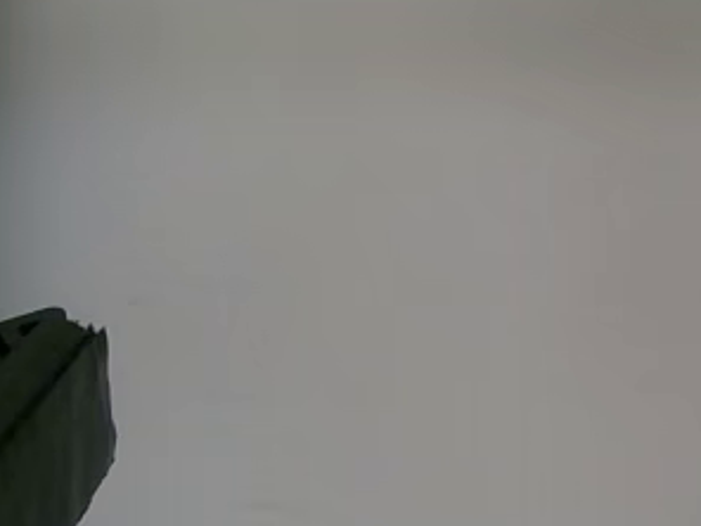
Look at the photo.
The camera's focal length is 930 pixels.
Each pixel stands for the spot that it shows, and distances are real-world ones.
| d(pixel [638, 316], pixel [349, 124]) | 132mm |
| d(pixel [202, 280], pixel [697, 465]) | 195mm |
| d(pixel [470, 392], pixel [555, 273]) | 55mm |
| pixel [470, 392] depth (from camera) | 337mm |
